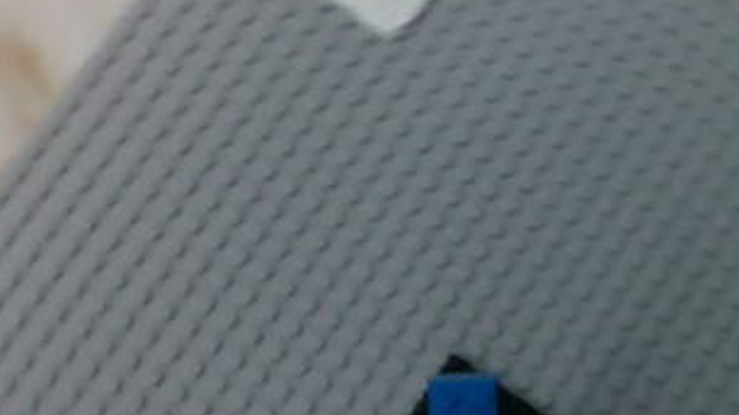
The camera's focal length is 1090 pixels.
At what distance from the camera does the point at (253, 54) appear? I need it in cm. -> 31.8 cm
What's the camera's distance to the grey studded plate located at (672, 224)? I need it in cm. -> 31.7 cm
